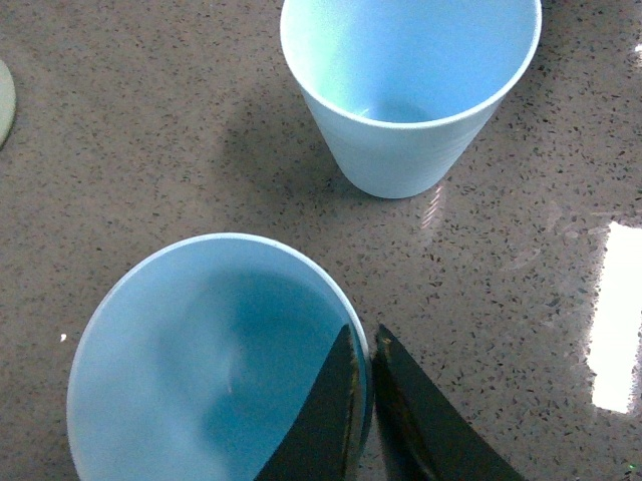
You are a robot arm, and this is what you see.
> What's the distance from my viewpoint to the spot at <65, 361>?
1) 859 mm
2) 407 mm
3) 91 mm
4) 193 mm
4) 193 mm
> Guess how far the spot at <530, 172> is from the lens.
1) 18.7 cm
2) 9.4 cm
1) 18.7 cm
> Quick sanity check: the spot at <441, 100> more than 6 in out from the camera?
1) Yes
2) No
1) Yes
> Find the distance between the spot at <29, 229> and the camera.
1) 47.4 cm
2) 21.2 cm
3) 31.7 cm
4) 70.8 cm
2) 21.2 cm
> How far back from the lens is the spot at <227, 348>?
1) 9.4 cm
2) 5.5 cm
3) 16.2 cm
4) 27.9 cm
3) 16.2 cm
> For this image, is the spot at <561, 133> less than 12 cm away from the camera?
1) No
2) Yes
1) No
